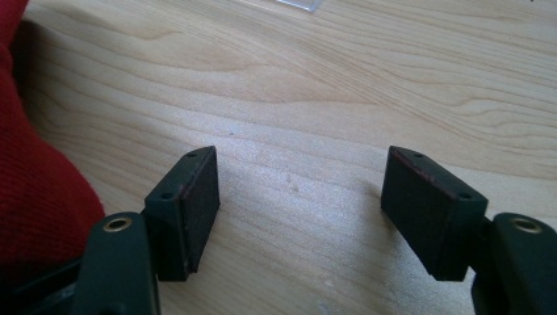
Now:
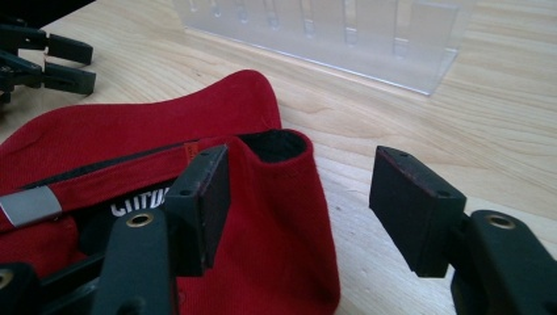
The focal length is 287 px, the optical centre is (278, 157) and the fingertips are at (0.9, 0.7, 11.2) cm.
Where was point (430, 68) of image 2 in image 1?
out of view
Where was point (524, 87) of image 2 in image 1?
[420, 2]
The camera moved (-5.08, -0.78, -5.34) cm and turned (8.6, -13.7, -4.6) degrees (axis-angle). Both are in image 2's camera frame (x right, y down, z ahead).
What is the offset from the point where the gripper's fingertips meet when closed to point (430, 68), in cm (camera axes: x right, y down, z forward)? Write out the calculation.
Same point in image 1: out of view, so can't triangulate
Depth ≈ 20.0 cm
Right of the camera = (x - centre x) × depth / focal length = (430 - 278) × 20.0 / 287 = 10.6 cm
Down from the camera = (y - centre y) × depth / focal length = (68 - 157) × 20.0 / 287 = -6.2 cm
From the fingertips = (right, down, depth) - fingertips = (10.6, -6.2, 20.0) - (0.9, 0.7, 11.2) = (9.7, -6.9, 8.8) cm
Between the fingers? no
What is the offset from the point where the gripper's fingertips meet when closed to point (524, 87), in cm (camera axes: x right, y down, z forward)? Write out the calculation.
Same point in image 1: (420, 2)
Lens distortion: small
With the camera's turn undone = (420, 2) rotated by (-8.6, 13.7, 4.6) degrees = (517, 49)
Disparity in y = 49 - 87 = -38 px
Pixels from centre = 49 - 157 = -108 px
Depth = (focal length × move down - pixels from centre × move ahead) / disparity = (287 × (-0.78) - (-108) × (-5.34)) / (-38) = (-223.86 - 576.72) / (-38) = -800.58 / (-38) = 21.1 cm
Right of the camera ≈ 18.4 cm
Down from the camera ≈ -5.2 cm
From the fingertips = (right, down, depth) - fingertips = (18.4, -5.2, 21.1) - (0.9, 0.7, 11.2) = (17.5, -5.9, 9.9) cm
Between the fingers? no
